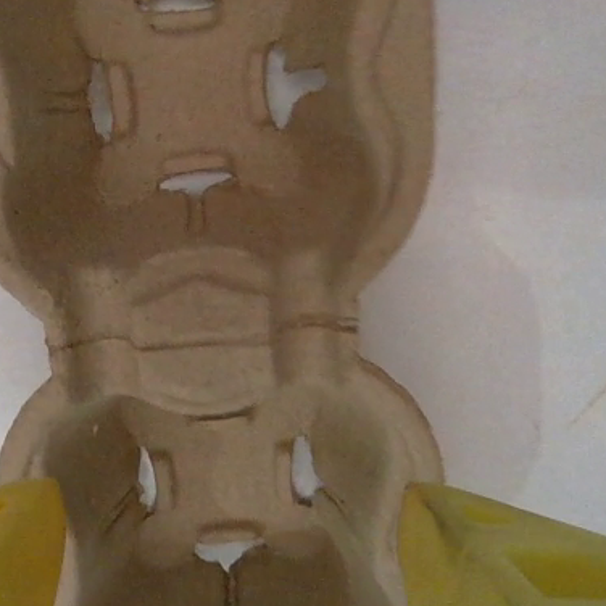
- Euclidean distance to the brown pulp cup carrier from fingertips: 5.4 cm
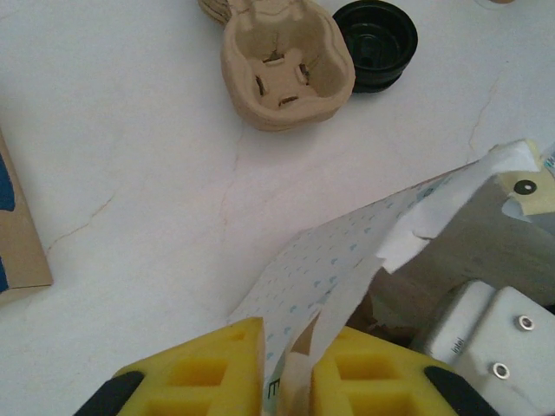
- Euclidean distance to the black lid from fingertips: 35.6 cm
